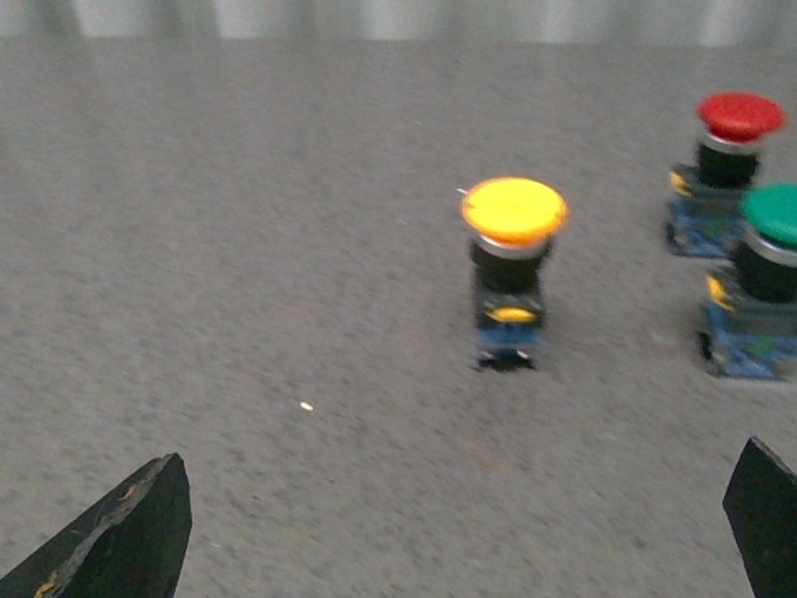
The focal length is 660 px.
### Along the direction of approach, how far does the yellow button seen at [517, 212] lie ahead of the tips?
16.0 cm

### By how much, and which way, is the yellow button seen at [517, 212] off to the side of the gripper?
4.0 cm to the right

